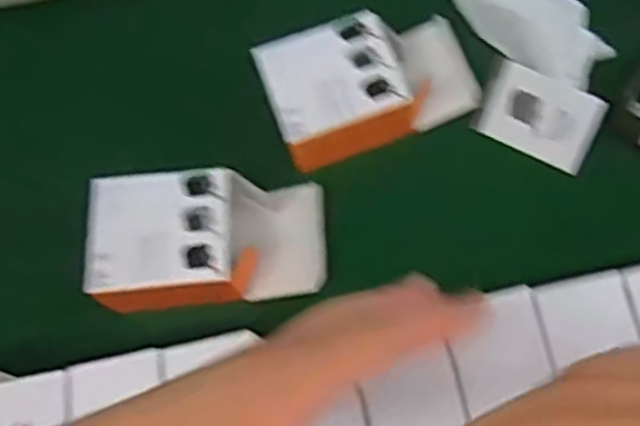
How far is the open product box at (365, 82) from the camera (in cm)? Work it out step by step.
Edges: (272, 114), (461, 47)
True size ≈ 18.0 cm
Size in pixels = √((461 − 272)² + (114 − 47)²) = 201 px
Focal length ≈ 780 px
Depth = focal length × true size ÷ size in pixels = 780 × 18.0 ÷ 201 = 69.9 cm
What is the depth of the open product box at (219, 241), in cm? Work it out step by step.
Edges: (84, 247), (324, 229)
True size ≈ 19.8 cm
Size in pixels = √((324 − 84)² + (247 − 229)²) = 241 px
Depth = focal length × true size ÷ size in pixels = 780 × 19.8 ÷ 241 = 64.1 cm
